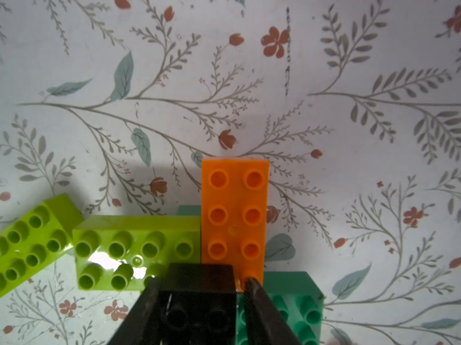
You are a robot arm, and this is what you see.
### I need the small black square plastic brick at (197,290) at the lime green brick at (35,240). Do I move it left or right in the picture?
Left.

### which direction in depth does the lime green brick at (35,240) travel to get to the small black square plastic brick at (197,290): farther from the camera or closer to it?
Closer.

